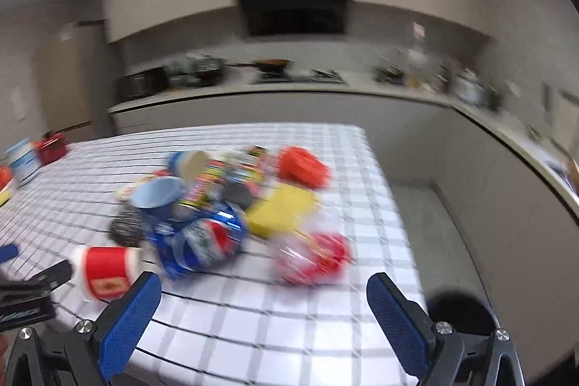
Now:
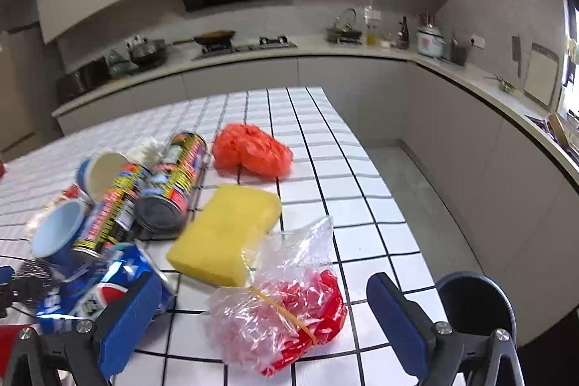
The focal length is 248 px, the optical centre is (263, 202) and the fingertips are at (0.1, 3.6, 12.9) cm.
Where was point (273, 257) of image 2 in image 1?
[311, 222]
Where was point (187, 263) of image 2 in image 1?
[258, 223]
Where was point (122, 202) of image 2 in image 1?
[213, 183]
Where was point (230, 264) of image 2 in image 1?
[284, 226]
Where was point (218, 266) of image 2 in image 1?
[277, 227]
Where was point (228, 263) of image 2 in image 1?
[283, 226]
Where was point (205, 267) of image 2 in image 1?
[269, 226]
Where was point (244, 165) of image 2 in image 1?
[297, 175]
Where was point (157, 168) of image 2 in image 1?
[237, 166]
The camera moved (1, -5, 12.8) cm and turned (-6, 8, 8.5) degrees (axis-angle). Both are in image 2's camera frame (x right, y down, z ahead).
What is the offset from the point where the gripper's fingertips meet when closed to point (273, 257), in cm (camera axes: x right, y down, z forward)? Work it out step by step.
Same point in image 1: (311, 222)
Lens distortion: small
With the camera's turn undone = (311, 222) rotated by (6, -8, -8.5) degrees = (276, 191)
Shift in y = 191 − 257 = -66 px
Pixels from centre = 191 − 202 = -11 px
Depth = (focal length × move down − pixels from centre × move ahead) / shift = (248 × (-5) − (-11) × 12.8) / (-66) = (-1240 − (-140.8)) / (-66) = -1099.2 / (-66) = 16.7 cm
Right of the camera = (x − centre x) × depth / focal length = (273 − 263) × 16.7 / 248 = 0.7 cm
Down from the camera = (y − centre y) × depth / focal length = (257 − 202) × 16.7 / 248 = 3.7 cm
Offset = (right, down, depth) − fingertips = (0.7, 3.7, 16.7) − (0.1, 3.6, 12.9) = (0.6, 0.1, 3.8) cm
Is that point where the fingertips would close? no
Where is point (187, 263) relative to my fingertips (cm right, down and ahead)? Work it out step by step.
Same point in image 1: (258, 223)
Lens distortion: small
With the camera's turn undone = (258, 223) rotated by (6, -8, -8.5) degrees = (224, 200)
Shift in y = 200 − 263 = -63 px
Pixels from centre = 200 − 202 = -2 px
Depth = (focal length × move down − pixels from centre × move ahead) / shift = (248 × (-5) − (-2) × 12.8) / (-63) = (-1240 − (-25.6)) / (-63) = -1214.4 / (-63) = 19.3 cm
Right of the camera ≈ -6.2 cm
Down from the camera ≈ 5.0 cm
Offset = (right, down, depth) − fingertips = (-6.2, 5.0, 19.3) − (0.1, 3.6, 12.9) = (-6.3, 1.4, 6.4) cm
Is that point where the fingertips would close? no
